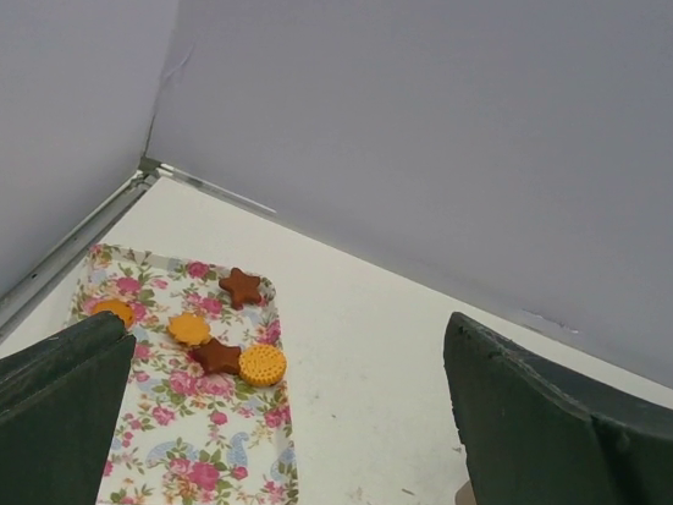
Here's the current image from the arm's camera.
Operator: Please estimate how far the orange cookie at [261, 361] lies ahead of the gripper tips along its pointing axis. In cm, please.
Robot: Around 17.4 cm
Operator: Does the orange cookie at [261, 361] appear on the left or right relative to the tool tip?
Robot: Left
